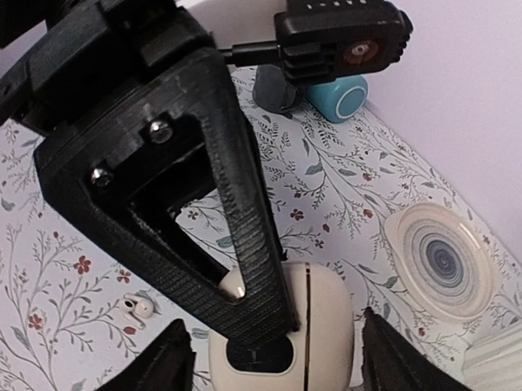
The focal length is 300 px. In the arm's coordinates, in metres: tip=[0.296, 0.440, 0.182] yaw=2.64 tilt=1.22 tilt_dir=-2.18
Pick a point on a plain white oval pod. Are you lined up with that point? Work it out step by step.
Plain white oval pod: at (322, 343)
Spot straight below the gripper: (276, 332)
Gap right in the picture ≈ 0.008 m
Gap up in the picture ≈ -0.010 m
Picture right, in the arm's axes = (cos(yaw), sin(yaw)) = (cos(2.64), sin(2.64)) = (-0.877, 0.481)
Picture up, in the arm's axes = (-sin(yaw), cos(yaw)) = (-0.481, -0.877)
Move = gap right · picture right + gap up · picture up = 0.008 · (-0.877, 0.481) + (-0.010) · (-0.481, -0.877) = (-0.002, 0.013) m
Goal = tip + move = (0.296, 0.440) + (-0.002, 0.013) = (0.294, 0.453) m
Distance to move = √((-0.002)² + 0.013²) = 0.013 m
Lined up (within 0.02 m)? 0.013 < 0.02, so yes
